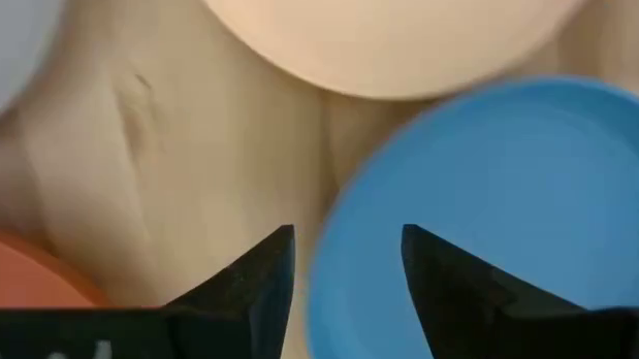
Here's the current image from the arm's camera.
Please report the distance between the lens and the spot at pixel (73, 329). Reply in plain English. The spot at pixel (73, 329) sits about 3.5 centimetres away.
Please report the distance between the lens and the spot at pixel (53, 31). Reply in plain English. The spot at pixel (53, 31) sits about 13.4 centimetres away.
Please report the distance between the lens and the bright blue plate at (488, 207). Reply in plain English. The bright blue plate at (488, 207) sits about 17.0 centimetres away.
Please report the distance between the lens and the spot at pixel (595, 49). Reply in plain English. The spot at pixel (595, 49) sits about 16.2 centimetres away.
